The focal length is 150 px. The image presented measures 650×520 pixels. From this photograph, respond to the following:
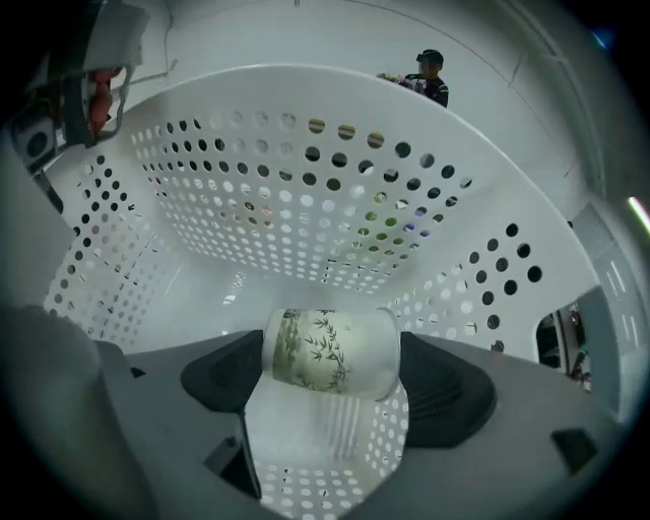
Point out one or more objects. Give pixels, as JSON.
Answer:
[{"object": "bamboo-print cup", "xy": [330, 350]}, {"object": "perforated white basket", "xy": [306, 204]}]

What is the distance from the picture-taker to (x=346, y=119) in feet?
0.207
